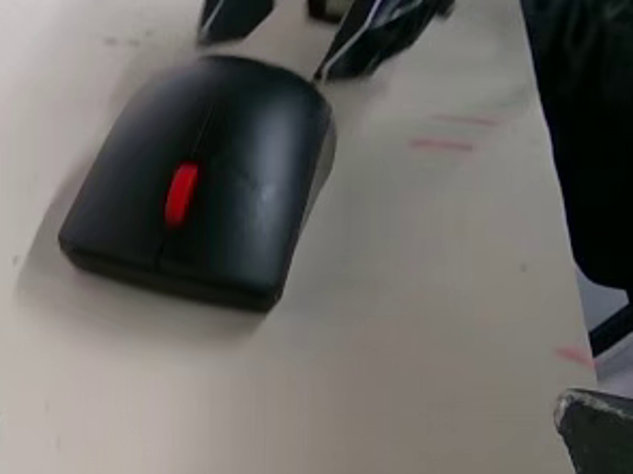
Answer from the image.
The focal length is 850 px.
How far back from the lens is the red wheel seen at (179, 191)?

The red wheel seen at (179, 191) sits about 21.1 cm away.

The red wheel seen at (179, 191) to the spot at (63, 230), how far?

Roughly 3.4 cm in a straight line.

how far between the spot at (359, 301) and the spot at (567, 440)

roughly 12.8 cm

Am I right that the spot at (584, 376) is closer to the camera than the spot at (567, 440), or not?

No

Depth of the spot at (149, 155) from the viewer?

Roughly 22.7 cm from the viewpoint.

Find the depth of the spot at (359, 301).

22.9 cm or so.

I want to know how far the spot at (241, 258) is from the camera.

That's 20.7 cm.

